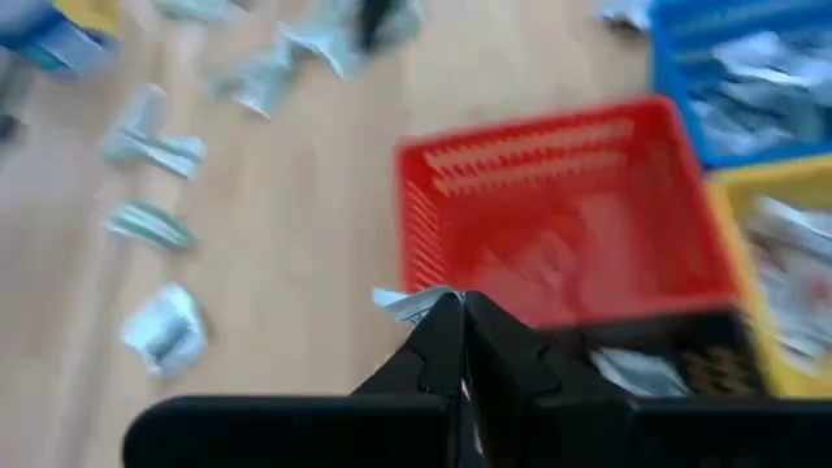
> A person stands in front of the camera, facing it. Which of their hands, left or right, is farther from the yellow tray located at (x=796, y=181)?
right
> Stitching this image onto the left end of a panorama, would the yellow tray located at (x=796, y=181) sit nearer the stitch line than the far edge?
yes
